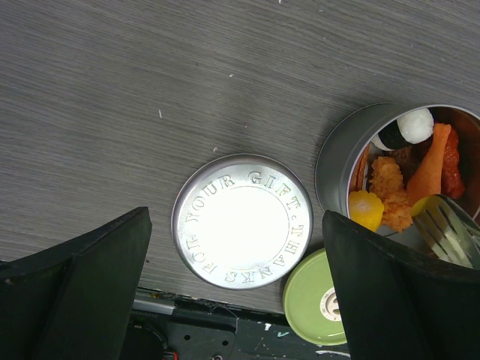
Input: Tell me how far into the scene the steel lid @ [242, 217] sits, measured from the camera. Tell me briefly.
Output: 0.267 m from the camera.
Input: Tell me how far into the scene the lime-green lid @ [310, 305] sits, measured from the camera. Tell me briefly.
Output: 0.303 m from the camera.
Input: The steel lid @ [242, 217] — how wide is it in reality? Tell me briefly.
Output: About 0.130 m across.
Input: How far is the steel lid @ [242, 217] located from the lime-green lid @ [310, 305]? Answer in a sentence.
Output: They're about 0.124 m apart.
